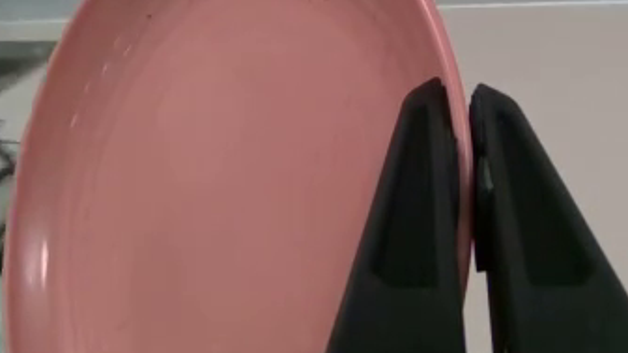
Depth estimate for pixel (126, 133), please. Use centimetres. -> Approximately 19.5 centimetres
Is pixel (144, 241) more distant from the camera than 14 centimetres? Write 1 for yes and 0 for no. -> 1
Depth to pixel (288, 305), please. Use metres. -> Approximately 0.155 metres
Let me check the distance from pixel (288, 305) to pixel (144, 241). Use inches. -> Approximately 2.2 inches
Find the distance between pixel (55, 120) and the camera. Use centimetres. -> Approximately 19.9 centimetres
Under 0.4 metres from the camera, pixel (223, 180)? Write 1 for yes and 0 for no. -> 1
